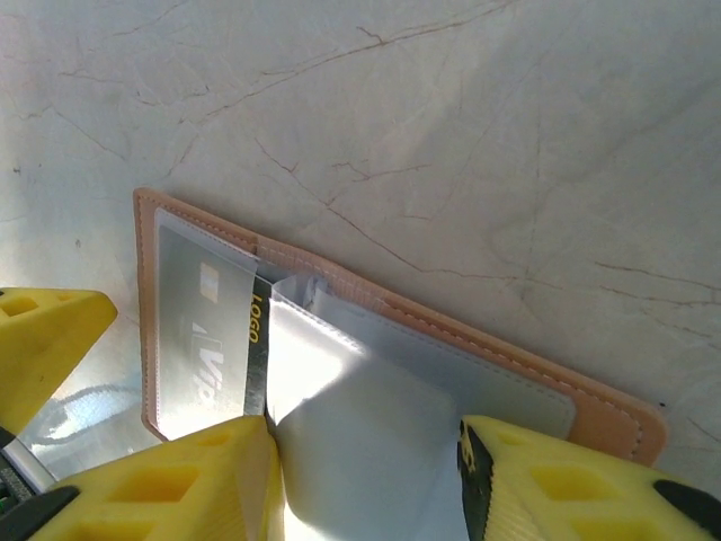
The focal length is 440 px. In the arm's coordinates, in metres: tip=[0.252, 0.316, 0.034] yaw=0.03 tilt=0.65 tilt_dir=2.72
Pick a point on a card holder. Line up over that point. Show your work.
Card holder: at (610, 422)
Spot straight below the gripper: (393, 412)
Error right in the image ≈ 0.043 m
Error up in the image ≈ 0.007 m, after correcting for the viewing angle (in raw pixels, the point is below the landing spot)
Image right, in the arm's axes = (cos(yaw), sin(yaw)) = (cos(0.03), sin(0.03)) = (1.000, 0.030)
Image up, in the arm's axes = (-sin(yaw), cos(yaw)) = (-0.030, 1.000)
Move = error right × image right + error up × image up = 0.043 × (1.000, 0.030) + 0.007 × (-0.030, 1.000) = (0.043, 0.008) m
Target = tip + move = (0.252, 0.316) + (0.043, 0.008) = (0.295, 0.324) m
Distance to move = √(0.043² + 0.008²) = 0.044 m
Lined up before the move (within 0.02 m)? 0.044 ≥ 0.02, so no
